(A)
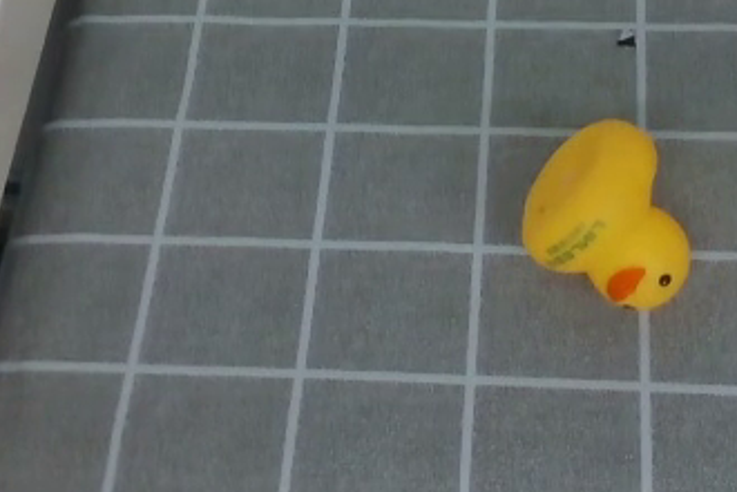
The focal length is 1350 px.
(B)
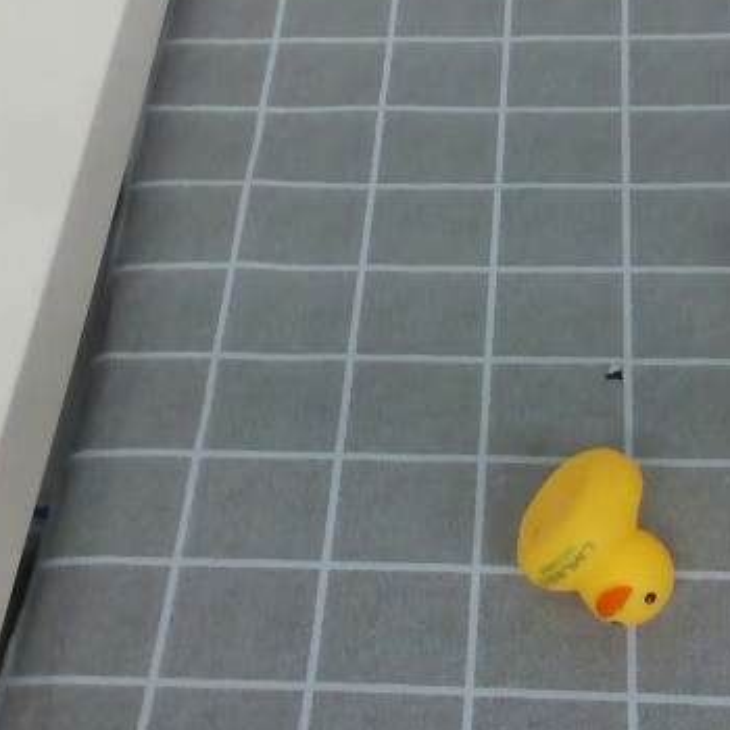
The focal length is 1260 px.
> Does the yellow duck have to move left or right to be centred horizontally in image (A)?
Left
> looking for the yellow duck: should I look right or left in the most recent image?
Right
